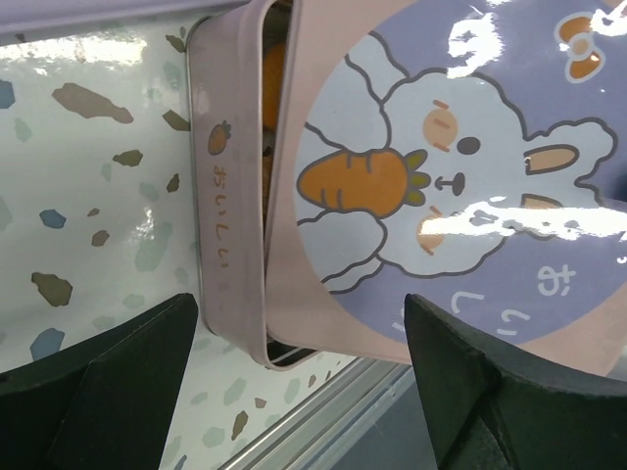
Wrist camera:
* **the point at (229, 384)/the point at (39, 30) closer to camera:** point at (39, 30)
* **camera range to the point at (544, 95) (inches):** 6
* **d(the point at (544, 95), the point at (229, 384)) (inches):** 9
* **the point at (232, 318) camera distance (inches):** 8
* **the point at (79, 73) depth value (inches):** 6
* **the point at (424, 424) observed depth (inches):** 20
